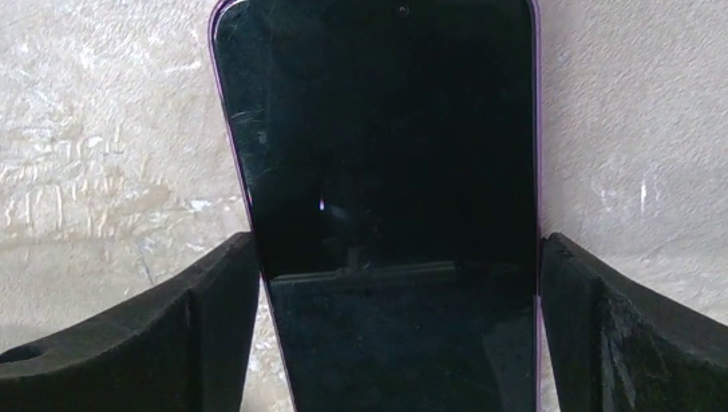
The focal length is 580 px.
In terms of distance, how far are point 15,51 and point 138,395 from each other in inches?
4.03

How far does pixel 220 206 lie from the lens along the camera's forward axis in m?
0.156

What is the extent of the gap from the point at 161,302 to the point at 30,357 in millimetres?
25

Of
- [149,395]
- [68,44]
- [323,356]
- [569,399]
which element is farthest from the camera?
[323,356]

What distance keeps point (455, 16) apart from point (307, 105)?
38mm

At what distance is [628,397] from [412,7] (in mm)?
85

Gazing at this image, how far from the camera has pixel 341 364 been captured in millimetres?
163

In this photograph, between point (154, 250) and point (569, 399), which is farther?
point (154, 250)

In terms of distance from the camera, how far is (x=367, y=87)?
129 mm

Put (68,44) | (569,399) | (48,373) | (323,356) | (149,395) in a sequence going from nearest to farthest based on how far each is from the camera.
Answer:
(48,373) < (149,395) < (569,399) < (68,44) < (323,356)

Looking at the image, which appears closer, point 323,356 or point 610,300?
point 610,300

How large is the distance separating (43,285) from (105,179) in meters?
0.042

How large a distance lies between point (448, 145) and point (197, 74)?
63mm

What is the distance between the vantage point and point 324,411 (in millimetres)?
171

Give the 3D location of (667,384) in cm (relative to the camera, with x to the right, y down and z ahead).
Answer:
(4.0, 2.4, 7.5)

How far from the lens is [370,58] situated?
12.7 cm

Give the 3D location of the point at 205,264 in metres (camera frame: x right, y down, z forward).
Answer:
(-0.032, 0.012, 0.122)

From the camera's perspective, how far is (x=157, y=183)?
155mm

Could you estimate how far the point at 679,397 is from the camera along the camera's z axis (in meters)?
0.071

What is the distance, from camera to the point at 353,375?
16.4cm

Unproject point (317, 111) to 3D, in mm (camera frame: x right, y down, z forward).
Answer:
(-10, -22, 133)

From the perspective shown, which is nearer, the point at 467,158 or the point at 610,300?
the point at 610,300

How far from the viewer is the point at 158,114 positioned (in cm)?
14.7
